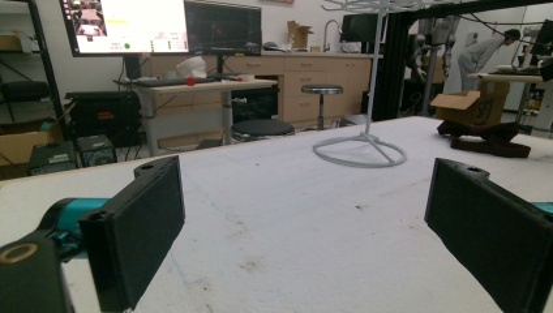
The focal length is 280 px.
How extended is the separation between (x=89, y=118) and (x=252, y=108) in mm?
1220

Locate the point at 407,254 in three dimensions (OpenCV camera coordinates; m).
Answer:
(0.104, 0.078, 0.223)

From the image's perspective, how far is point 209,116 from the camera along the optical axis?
1.930 meters

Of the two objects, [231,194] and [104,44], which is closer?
[231,194]

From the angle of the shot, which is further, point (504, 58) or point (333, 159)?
point (504, 58)

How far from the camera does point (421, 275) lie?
20.0 centimetres

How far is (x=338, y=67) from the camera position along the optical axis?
9.219 ft

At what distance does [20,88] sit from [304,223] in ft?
8.978

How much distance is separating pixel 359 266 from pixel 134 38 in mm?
1608

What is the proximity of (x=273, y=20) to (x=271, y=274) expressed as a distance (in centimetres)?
291.9

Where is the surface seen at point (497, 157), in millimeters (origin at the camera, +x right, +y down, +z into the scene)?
(391, 1, 497)

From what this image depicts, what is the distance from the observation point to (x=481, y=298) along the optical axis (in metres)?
0.180

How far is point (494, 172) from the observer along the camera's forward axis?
42.1 cm

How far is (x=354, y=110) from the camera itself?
10.057 ft

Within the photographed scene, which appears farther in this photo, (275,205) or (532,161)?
(532,161)

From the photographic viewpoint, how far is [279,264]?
0.682ft

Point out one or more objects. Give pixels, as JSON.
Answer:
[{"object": "far-off bow tie", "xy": [489, 138]}]

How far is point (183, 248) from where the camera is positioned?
0.223 metres
